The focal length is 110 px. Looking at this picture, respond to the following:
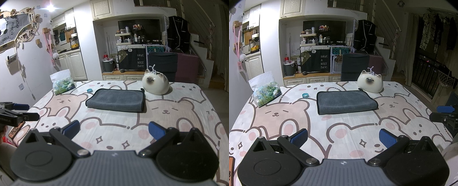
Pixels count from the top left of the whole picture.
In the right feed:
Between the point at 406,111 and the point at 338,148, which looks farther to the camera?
the point at 406,111

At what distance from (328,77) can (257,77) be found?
1842mm

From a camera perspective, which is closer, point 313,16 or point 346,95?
point 346,95

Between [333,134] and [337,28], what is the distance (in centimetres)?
242.4

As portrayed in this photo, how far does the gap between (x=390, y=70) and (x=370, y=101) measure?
2.36 meters

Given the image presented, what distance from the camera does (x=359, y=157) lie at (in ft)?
1.01

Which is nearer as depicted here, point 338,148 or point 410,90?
point 338,148

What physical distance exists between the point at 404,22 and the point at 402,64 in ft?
4.44

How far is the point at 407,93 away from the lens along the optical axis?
2.439ft

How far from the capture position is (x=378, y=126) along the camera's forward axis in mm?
437

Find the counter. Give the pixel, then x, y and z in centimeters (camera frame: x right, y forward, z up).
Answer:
(346, 126), at (1.4, 42.8, -13.6)

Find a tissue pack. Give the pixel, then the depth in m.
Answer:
(266, 91), 0.502 m

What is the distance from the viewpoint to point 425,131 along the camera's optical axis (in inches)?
16.05

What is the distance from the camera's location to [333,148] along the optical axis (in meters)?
0.33

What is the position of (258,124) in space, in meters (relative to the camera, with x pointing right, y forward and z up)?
(-0.396, 0.371, -0.132)

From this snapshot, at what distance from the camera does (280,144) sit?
7.3 cm

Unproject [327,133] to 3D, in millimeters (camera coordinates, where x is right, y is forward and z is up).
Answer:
(-63, 387, -154)

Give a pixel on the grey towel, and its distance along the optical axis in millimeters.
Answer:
(346,102), 554 millimeters

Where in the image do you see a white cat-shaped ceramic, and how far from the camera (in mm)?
(370, 85), 667 mm

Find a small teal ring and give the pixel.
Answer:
(305, 95)

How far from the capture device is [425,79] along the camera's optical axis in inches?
92.04

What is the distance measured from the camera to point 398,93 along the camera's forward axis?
0.73 metres
